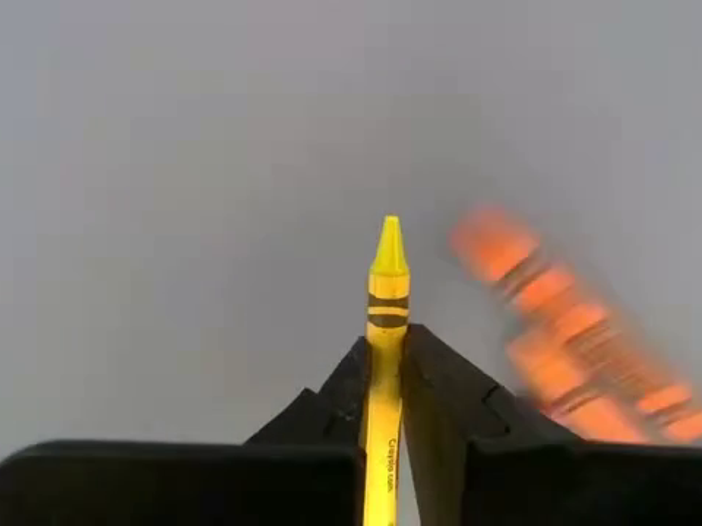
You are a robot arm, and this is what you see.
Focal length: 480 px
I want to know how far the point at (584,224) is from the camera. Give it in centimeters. Roughly 14.0 centimeters.
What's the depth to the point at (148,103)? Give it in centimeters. Roughly 12.2 centimeters.
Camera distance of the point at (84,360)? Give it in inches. Roughly 5.5 inches.
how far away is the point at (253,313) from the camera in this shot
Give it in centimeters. Roughly 13.9 centimeters.
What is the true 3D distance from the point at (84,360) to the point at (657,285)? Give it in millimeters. Roughly 175 millimeters.
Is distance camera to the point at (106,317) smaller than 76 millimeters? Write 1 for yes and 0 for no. 0
